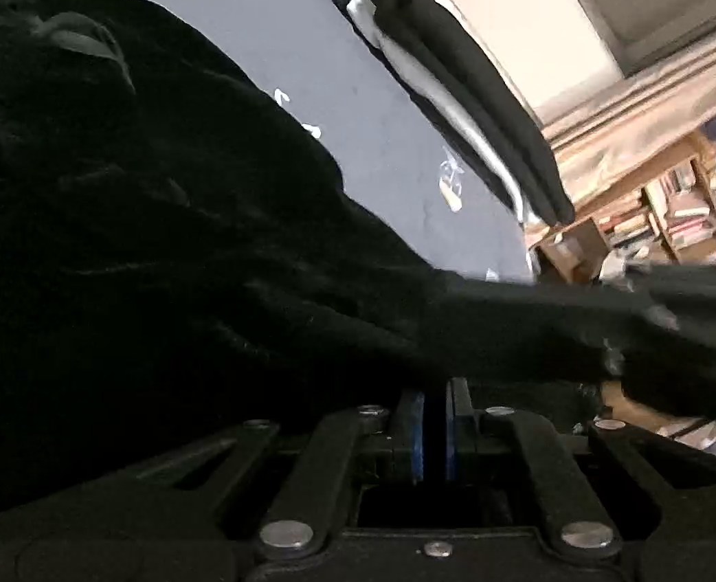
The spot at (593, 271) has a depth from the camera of 77.1 in.
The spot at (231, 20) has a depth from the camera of 16.1 in.
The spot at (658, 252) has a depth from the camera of 74.7 in.
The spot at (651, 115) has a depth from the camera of 63.3 in.
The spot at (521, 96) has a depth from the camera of 69.8 in.
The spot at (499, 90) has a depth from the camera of 30.3 in.
